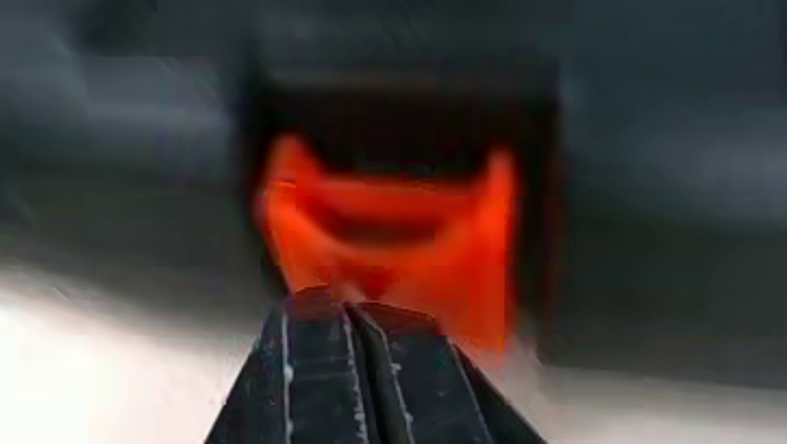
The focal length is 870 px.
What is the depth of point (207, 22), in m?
0.10
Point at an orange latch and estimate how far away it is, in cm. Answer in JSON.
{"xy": [409, 244], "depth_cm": 10.3}
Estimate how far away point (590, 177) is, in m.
0.09
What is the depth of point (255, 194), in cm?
10.0
